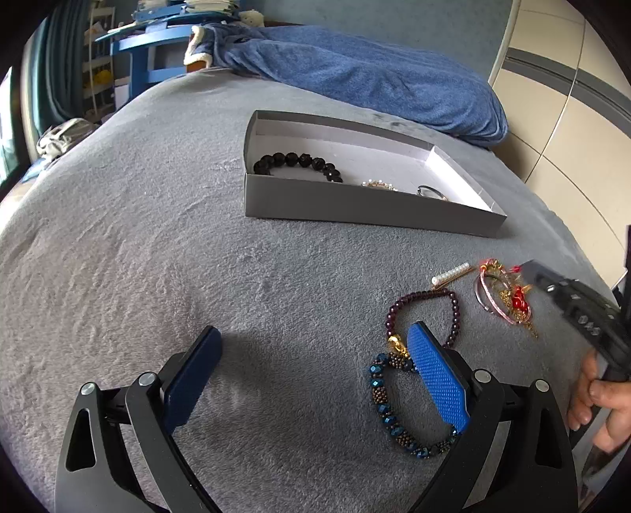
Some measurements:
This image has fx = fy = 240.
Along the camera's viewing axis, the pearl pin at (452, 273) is 173 mm out.
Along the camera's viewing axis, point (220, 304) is 121 mm out.
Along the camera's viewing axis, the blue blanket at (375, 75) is 698 mm out.
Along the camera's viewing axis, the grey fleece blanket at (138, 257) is 126 mm out.
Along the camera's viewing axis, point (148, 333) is 98 mm out.
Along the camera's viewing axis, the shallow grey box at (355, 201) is 173 mm out.
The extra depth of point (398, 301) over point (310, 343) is 27 mm.
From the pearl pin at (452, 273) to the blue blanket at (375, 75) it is 887 mm.
